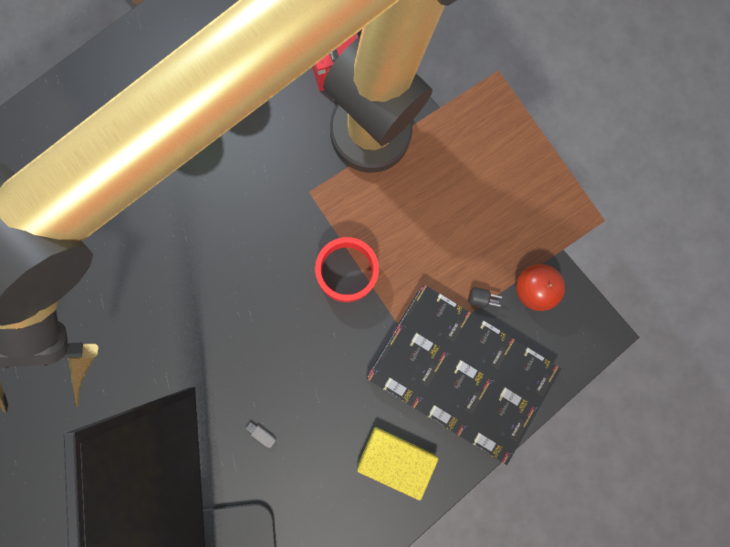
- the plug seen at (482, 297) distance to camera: 33.5 inches
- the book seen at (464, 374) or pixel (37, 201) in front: pixel (37, 201)
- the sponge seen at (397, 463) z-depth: 32.3 inches
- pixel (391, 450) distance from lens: 32.3 inches
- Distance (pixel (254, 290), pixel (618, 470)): 50.0 inches
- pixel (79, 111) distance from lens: 34.6 inches
